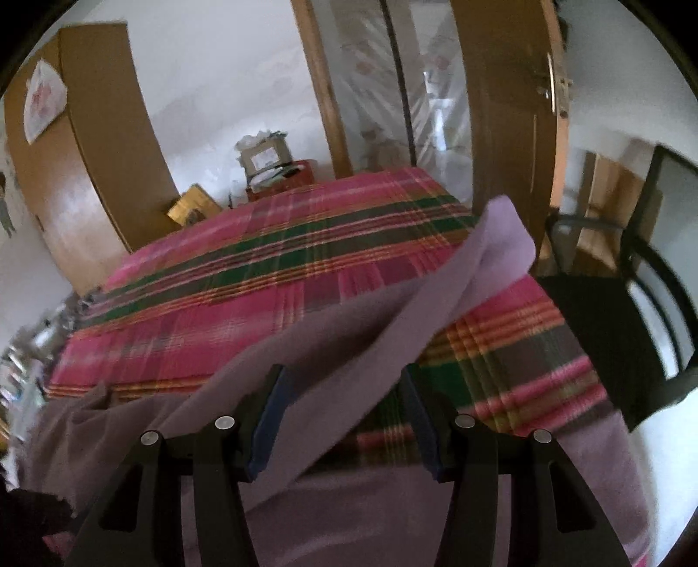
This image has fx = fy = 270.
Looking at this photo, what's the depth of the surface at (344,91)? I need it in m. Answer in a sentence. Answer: From the viewpoint of this photo, the surface at (344,91) is 1.185 metres away.
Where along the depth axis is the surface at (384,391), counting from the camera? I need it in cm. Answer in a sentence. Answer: From the viewpoint of this photo, the surface at (384,391) is 15.0 centimetres away.
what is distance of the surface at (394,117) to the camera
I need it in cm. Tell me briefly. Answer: The depth of the surface at (394,117) is 129.8 centimetres.
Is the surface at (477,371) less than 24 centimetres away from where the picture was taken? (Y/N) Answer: Y
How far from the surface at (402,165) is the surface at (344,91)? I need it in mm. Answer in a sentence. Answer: The direct distance between the surface at (344,91) and the surface at (402,165) works out to 589 millimetres.
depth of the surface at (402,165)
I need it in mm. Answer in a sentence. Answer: From the lens, the surface at (402,165) is about 1514 millimetres away.
